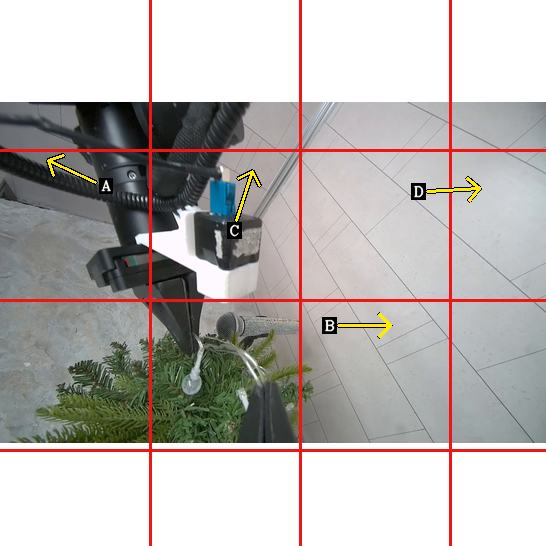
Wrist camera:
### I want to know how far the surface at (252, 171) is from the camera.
approximately 71.4 centimeters

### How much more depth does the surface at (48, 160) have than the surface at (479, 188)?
approximately 18.2 centimeters

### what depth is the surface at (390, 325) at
approximately 43.9 centimeters

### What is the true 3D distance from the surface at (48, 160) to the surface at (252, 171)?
approximately 58.9 centimeters

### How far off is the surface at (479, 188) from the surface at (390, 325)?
approximately 28.7 centimeters

